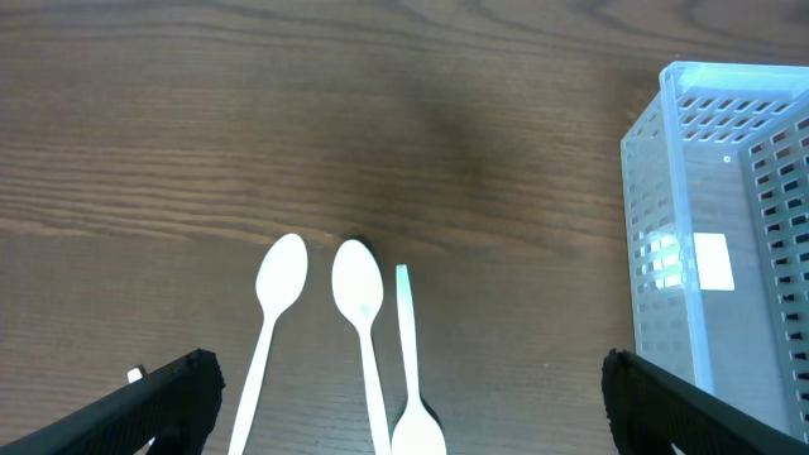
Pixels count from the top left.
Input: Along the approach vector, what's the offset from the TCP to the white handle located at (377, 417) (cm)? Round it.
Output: 13 cm
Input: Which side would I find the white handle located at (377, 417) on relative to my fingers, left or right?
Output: Left
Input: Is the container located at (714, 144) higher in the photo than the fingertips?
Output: Yes
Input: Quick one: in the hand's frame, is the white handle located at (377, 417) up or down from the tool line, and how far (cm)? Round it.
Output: Down 18 cm
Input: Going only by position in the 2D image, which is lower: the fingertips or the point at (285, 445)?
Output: The point at (285, 445)
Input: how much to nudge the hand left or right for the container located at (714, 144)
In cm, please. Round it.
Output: Right 26 cm
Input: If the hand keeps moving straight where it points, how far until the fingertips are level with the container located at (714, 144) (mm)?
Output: 268 mm
